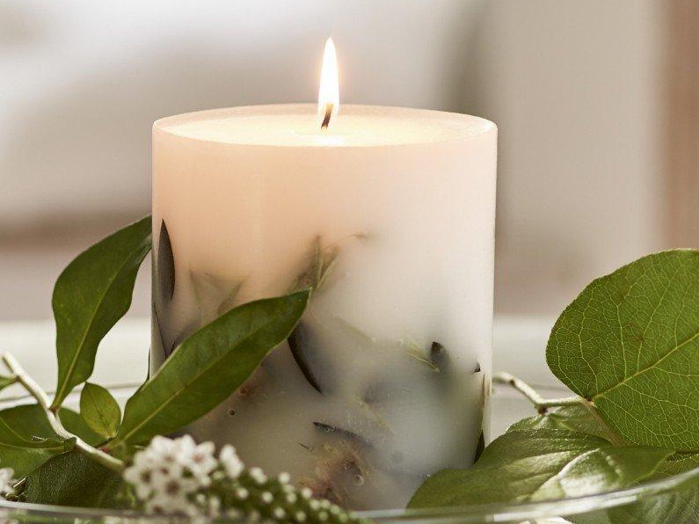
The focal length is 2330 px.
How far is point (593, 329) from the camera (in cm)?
67.5
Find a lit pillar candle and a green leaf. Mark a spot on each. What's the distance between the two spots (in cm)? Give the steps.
Lit pillar candle: pixel (359, 275), depth ≈ 67.0 cm
Green leaf: pixel (526, 478), depth ≈ 65.3 cm
Offset in the image plane ≈ 7.4 cm
Depth offset = 67.0 − 65.3 = 1.7 cm
Straight-line distance = √(offset in the image plane² + depth offset²) = √(7.4² + 1.7²) = 7.6 cm
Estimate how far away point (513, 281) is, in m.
2.425
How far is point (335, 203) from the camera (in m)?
0.666
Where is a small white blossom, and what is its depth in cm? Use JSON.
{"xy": [180, 476], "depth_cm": 62.0}
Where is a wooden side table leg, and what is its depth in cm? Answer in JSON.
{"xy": [688, 69], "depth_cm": 242.1}
